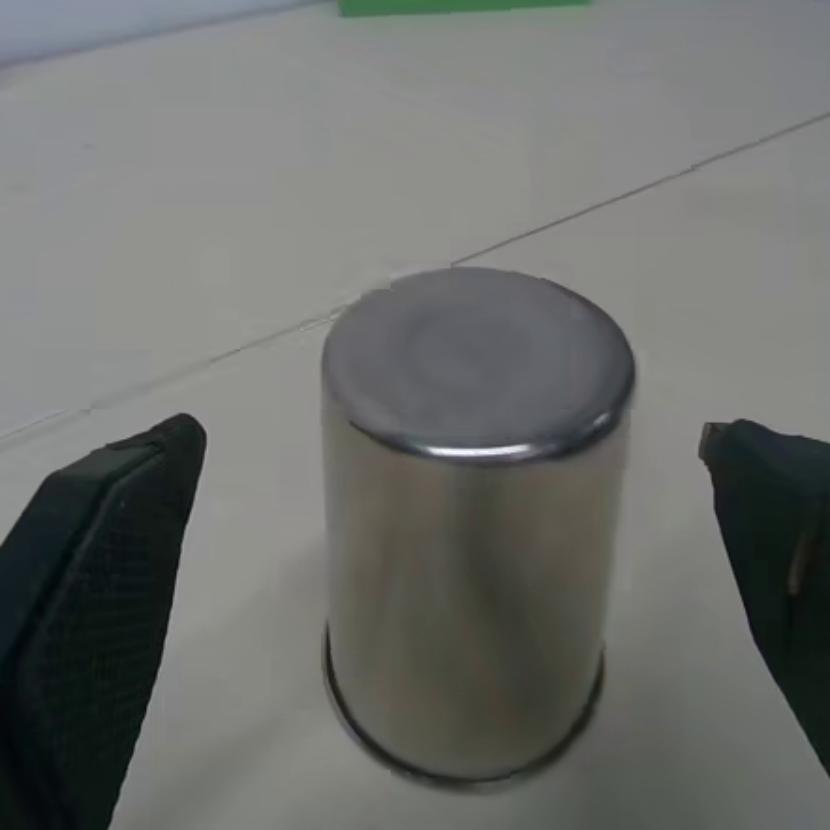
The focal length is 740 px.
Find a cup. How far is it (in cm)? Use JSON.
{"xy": [476, 513], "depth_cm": 10.1}
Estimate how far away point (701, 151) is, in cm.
35.8
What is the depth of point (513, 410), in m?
0.102
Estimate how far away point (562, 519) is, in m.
0.105
